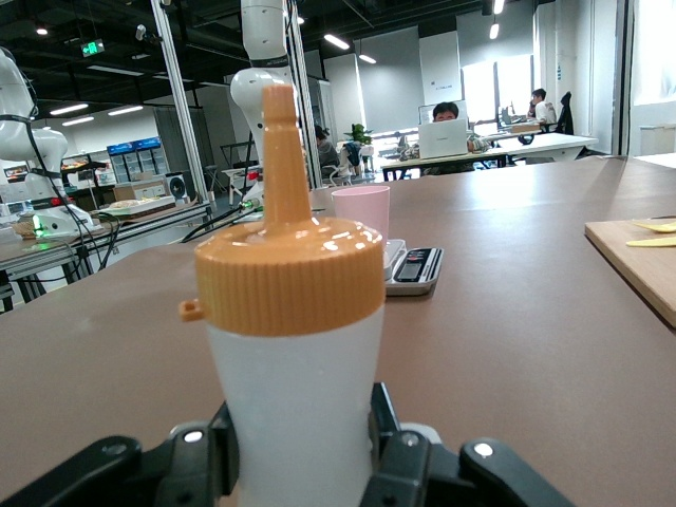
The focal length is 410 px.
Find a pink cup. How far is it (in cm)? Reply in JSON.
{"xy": [364, 205], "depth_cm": 50.5}
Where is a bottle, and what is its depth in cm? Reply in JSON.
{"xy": [289, 303], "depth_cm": 10.1}
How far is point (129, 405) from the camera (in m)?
0.338
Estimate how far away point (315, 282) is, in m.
0.101
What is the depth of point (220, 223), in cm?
115.4
